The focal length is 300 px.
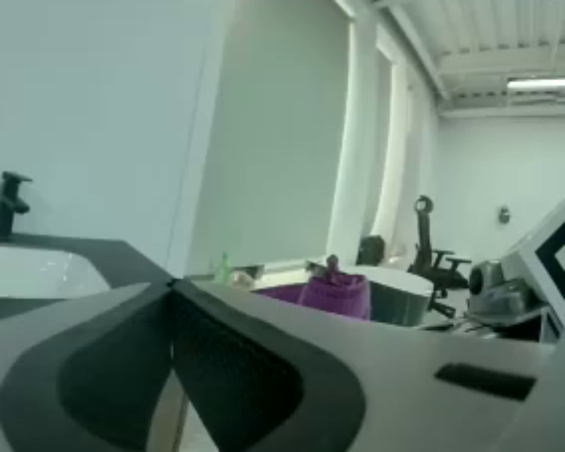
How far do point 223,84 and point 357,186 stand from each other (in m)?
1.681

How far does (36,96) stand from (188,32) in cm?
64.7

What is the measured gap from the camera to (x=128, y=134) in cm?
87.5

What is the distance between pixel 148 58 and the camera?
853 mm

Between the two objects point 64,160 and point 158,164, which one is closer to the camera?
point 64,160

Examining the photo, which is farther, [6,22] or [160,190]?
[160,190]

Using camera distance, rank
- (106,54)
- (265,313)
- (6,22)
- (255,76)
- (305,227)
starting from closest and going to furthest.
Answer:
(265,313)
(6,22)
(106,54)
(255,76)
(305,227)

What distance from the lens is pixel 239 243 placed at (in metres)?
1.729

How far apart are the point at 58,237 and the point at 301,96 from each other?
67.11 inches

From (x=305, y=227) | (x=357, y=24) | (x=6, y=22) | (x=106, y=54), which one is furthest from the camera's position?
(x=357, y=24)

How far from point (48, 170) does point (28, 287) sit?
349 millimetres

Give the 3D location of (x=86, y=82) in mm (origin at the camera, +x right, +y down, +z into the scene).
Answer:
(-577, -421, 703)

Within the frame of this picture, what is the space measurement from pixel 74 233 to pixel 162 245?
0.356 m

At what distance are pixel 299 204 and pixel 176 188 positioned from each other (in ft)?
3.894

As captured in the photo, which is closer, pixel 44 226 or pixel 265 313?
pixel 265 313

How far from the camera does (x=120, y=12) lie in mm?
716

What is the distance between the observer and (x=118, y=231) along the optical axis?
3.104 ft

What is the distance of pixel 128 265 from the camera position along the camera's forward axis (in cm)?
76.9

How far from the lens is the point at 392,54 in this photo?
130.59 inches

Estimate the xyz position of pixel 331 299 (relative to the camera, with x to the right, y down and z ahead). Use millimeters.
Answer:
(26, 39, 174)

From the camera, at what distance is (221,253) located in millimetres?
1623

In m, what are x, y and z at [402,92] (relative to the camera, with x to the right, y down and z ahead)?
(1.531, -1.483, 3.555)

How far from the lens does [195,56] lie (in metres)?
1.020
